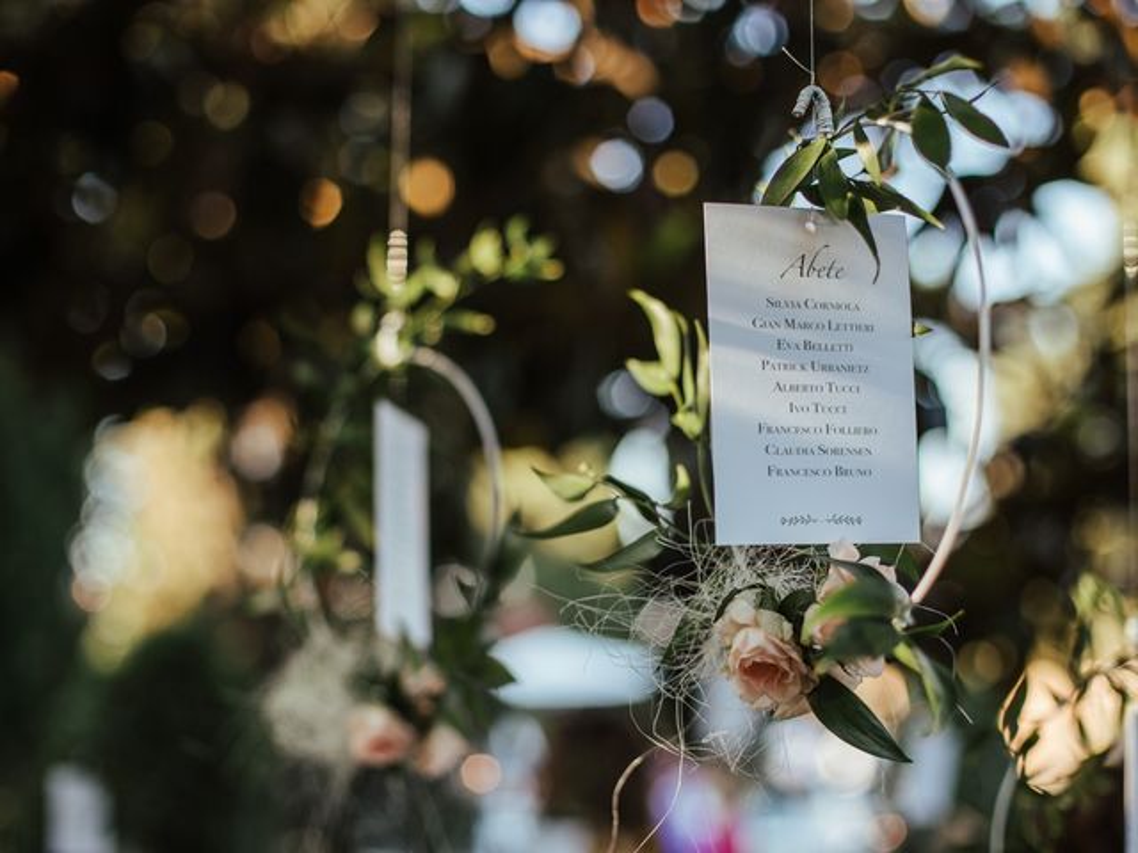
**the depth at the peach rose at <836, 622>? Reply in plain English.**
Approximately 0.956 metres.

**the depth at the blooming flower at <765, 660>? Reply in plain English.**
Approximately 0.977 metres.

**the depth at the floral arrangement at <783, 590>? Reply in plain English.**
Approximately 1.012 metres.

**the depth at the hanging white card at <808, 379>? Reply in plain English.**
Approximately 1.016 metres.

**the depth at point <662, 381>? Reply in plain English.**
Approximately 1.127 metres.

**the depth at the green foliage at <877, 159>? Reply in plain English.**
Approximately 1.022 metres.

